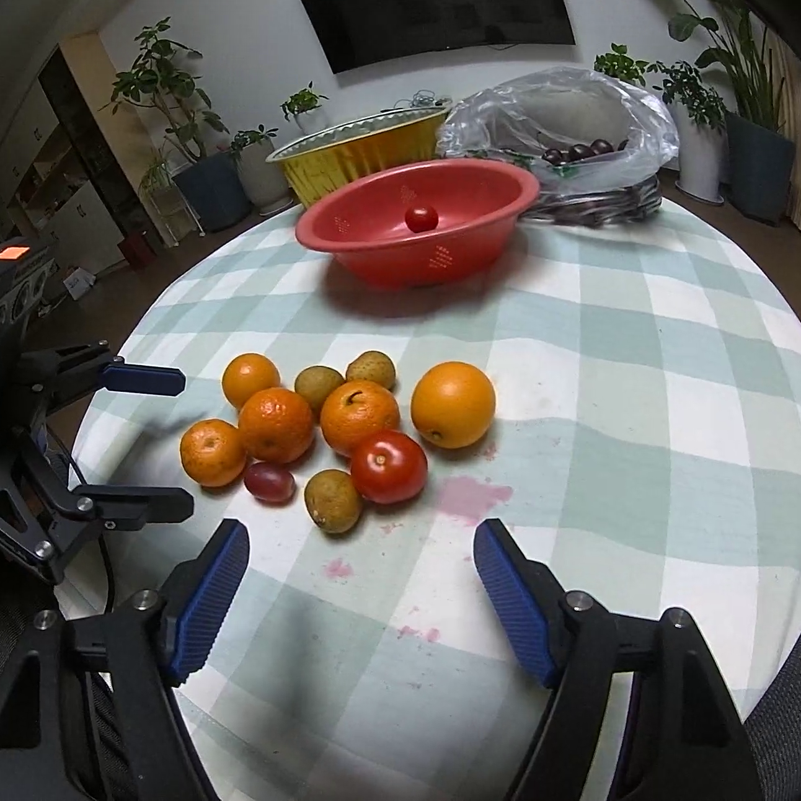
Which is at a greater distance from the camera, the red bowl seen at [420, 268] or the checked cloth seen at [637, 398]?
the red bowl
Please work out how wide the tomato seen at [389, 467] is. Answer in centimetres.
3.1 centimetres
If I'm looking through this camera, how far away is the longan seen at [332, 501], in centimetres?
15.2 centimetres
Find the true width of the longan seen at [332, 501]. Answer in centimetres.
2.2 centimetres
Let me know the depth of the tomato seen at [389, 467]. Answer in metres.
0.145 metres
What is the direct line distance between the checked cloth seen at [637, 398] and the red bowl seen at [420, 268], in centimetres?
15.5 centimetres
